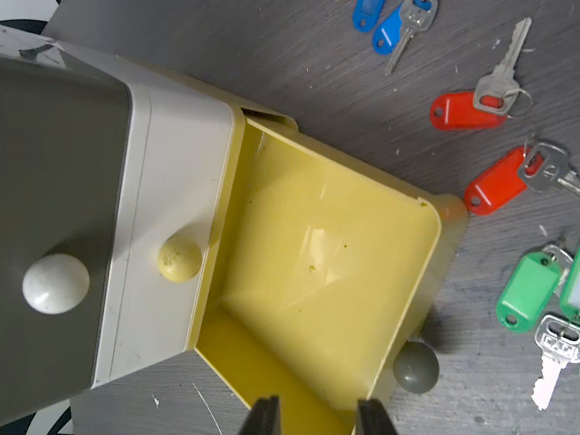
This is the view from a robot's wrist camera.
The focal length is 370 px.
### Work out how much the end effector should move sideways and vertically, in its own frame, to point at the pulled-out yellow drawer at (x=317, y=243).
1.0 cm left and 8.3 cm down

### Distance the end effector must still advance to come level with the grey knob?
10.2 cm

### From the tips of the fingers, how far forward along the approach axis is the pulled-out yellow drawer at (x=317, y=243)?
20.8 cm

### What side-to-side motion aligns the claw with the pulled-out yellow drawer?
1.0 cm left

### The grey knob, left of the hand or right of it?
right

